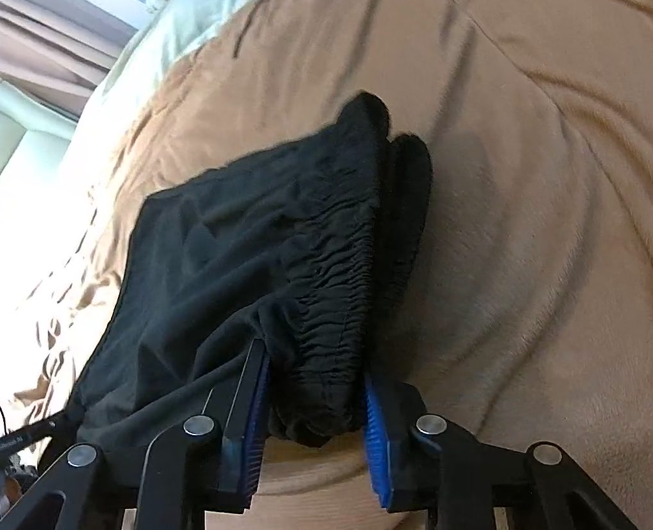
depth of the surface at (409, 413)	0.083 m
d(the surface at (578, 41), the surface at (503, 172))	0.083 m
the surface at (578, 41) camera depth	0.145 m
